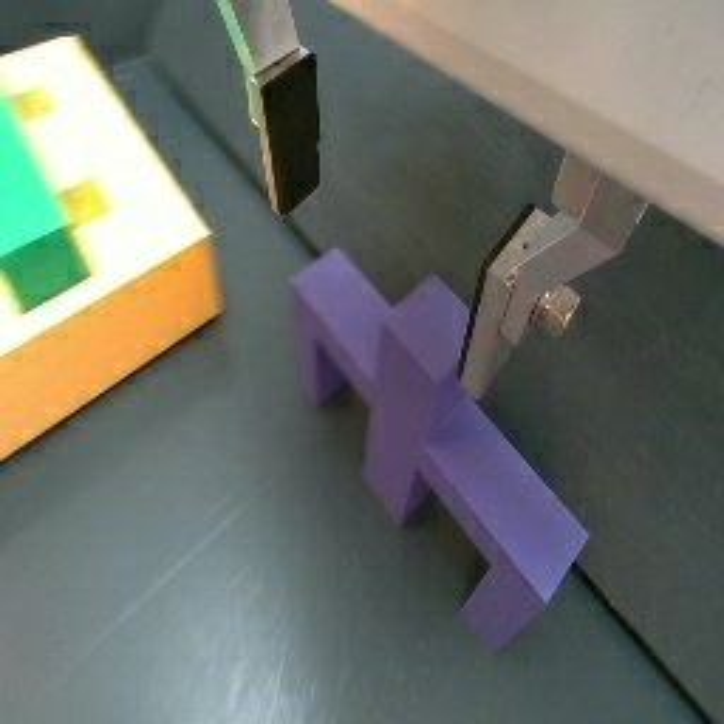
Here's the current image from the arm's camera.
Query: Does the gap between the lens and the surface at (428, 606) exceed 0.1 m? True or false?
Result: True
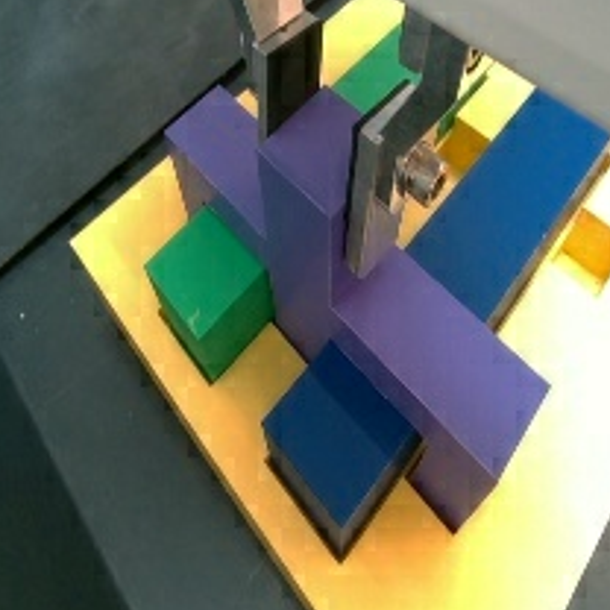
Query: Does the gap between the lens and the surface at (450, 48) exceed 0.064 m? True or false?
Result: True
